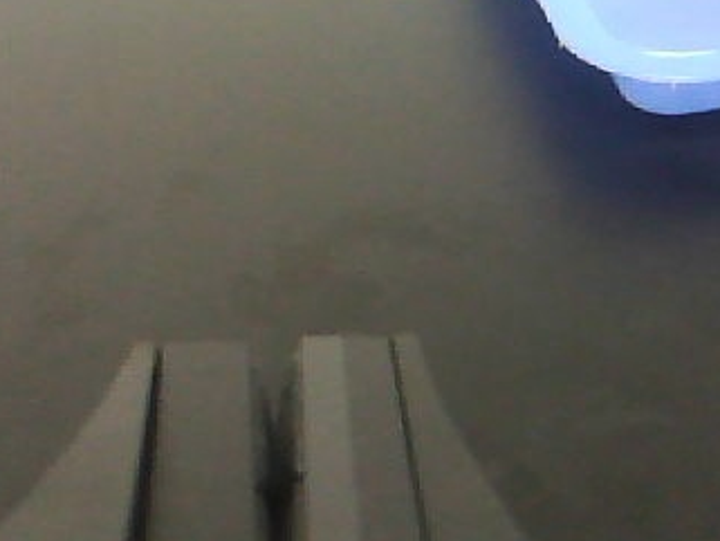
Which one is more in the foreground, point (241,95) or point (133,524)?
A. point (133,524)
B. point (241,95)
A.

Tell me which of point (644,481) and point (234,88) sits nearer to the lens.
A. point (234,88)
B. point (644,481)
B.

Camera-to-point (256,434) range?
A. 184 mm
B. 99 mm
B.

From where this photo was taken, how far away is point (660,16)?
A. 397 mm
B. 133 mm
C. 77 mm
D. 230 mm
A.

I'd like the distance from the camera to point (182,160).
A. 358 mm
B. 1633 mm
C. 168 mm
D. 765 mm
A.

